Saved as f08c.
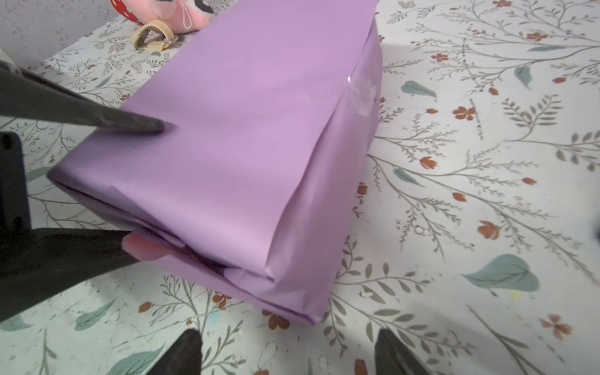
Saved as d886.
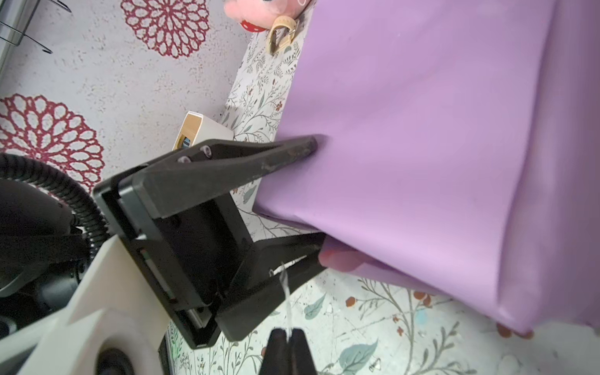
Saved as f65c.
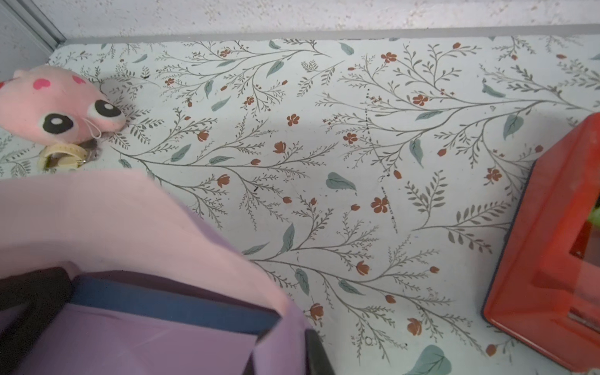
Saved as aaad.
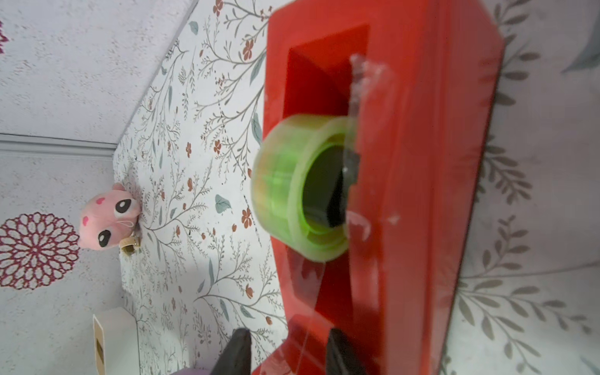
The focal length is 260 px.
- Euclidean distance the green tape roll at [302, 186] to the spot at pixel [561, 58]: 0.10m.
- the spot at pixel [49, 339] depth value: 0.58m.
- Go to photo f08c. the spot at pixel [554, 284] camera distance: 0.14m.
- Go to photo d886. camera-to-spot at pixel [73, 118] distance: 0.50m.
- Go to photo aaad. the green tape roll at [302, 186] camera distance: 0.07m.
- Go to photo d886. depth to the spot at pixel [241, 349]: 0.25m.
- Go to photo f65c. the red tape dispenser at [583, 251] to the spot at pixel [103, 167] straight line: 0.47m.
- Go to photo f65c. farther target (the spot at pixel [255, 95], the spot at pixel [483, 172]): The spot at pixel [255, 95].
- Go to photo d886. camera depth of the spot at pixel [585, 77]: 0.06m.
